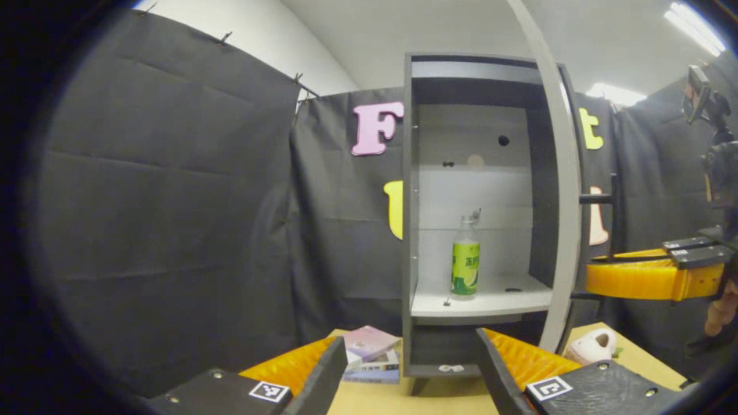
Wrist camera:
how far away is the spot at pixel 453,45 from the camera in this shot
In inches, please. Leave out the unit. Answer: 72.6
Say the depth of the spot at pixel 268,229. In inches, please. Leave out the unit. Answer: 41.2
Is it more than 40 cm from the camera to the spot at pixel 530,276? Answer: yep
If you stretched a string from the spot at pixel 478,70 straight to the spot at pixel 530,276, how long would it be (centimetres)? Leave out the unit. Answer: 65.8
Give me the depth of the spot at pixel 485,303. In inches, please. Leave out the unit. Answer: 18.1
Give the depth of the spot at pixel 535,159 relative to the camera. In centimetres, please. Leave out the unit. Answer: 60.9
